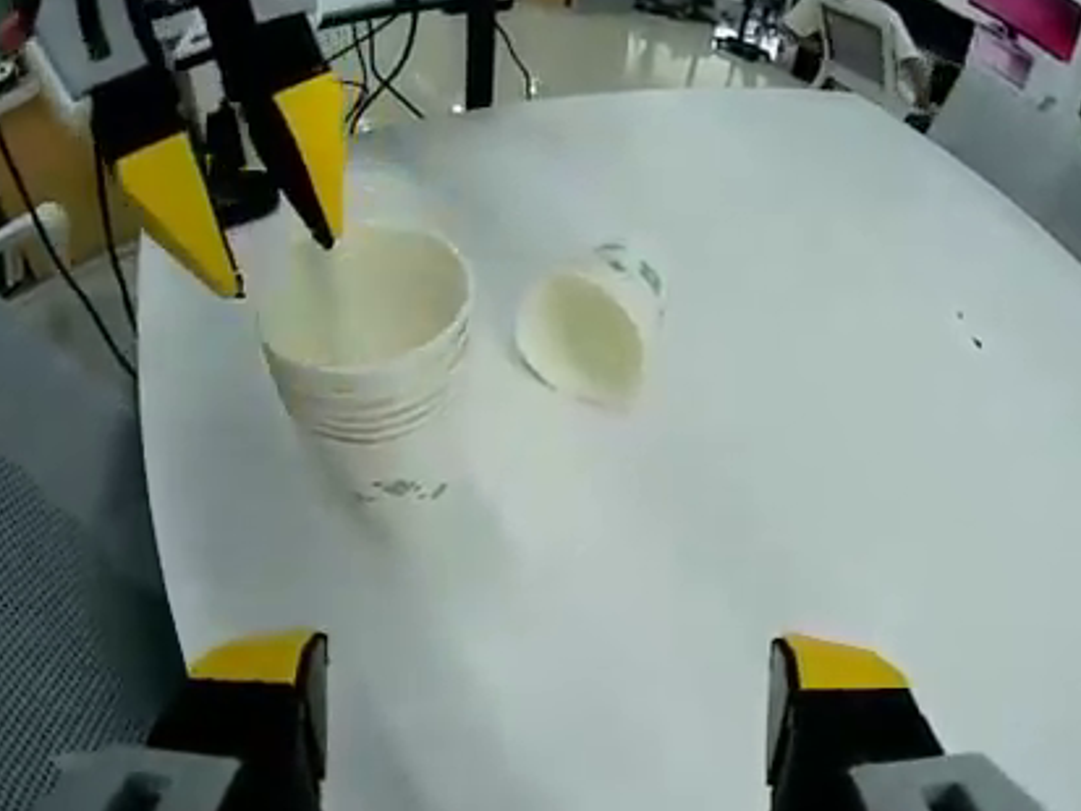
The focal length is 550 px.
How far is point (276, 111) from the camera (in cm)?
13.2
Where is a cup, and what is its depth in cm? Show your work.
Position in the image: (590, 317)
Opposite edges: (566, 394), (613, 242)
Apparent span = sqrt((613 - 566)^2 + (394 - 242)^2) = 159 px
Real span ≈ 8.9 cm
Distance = focal length * real span / apparent span = 550 * 8.9 / 159 = 30.8 cm
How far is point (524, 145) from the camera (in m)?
0.50
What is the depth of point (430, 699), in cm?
19.0
